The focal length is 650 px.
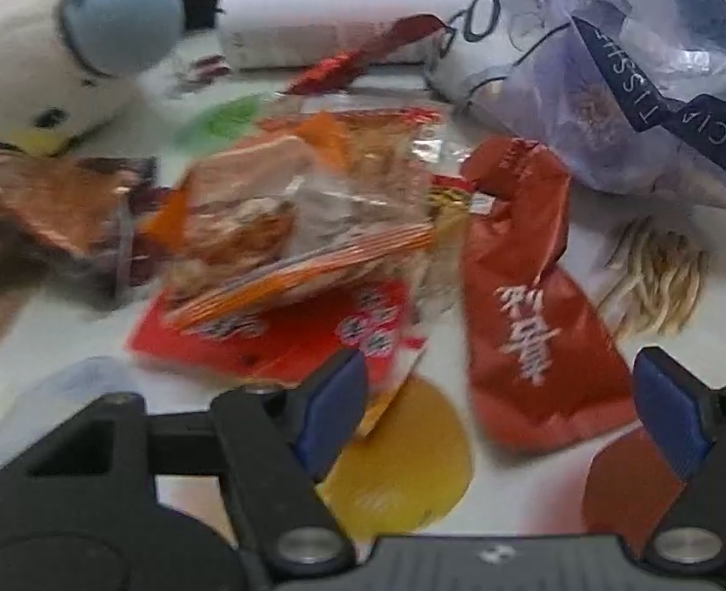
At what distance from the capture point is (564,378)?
199mm

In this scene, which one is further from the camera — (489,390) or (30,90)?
(30,90)

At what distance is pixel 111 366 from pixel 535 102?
0.671 feet

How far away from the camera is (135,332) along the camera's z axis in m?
0.243

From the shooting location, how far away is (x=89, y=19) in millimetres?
293

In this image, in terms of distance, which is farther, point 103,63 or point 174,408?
point 103,63

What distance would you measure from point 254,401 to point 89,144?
33.3 centimetres

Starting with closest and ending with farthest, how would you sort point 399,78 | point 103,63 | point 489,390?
point 489,390 < point 103,63 < point 399,78

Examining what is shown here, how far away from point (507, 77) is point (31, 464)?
0.838 feet

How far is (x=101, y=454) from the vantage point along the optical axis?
8.6 cm

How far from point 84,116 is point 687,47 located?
0.323 metres

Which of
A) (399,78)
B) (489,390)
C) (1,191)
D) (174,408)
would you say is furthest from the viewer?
(399,78)

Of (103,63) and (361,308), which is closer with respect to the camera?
(361,308)

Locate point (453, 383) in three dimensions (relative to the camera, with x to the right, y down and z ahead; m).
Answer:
(0.030, 0.030, 0.219)

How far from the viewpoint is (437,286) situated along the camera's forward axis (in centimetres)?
25.2

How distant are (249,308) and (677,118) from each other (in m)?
0.172

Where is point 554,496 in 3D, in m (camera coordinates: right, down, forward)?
(0.055, 0.062, 0.182)

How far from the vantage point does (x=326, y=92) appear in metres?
0.345

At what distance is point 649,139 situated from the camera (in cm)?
22.4

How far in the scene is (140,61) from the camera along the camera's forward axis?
0.317 m

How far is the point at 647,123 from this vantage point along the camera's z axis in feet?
0.728

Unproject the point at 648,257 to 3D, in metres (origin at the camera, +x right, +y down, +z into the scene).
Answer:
(0.118, -0.014, 0.250)

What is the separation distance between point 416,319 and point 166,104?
252 millimetres
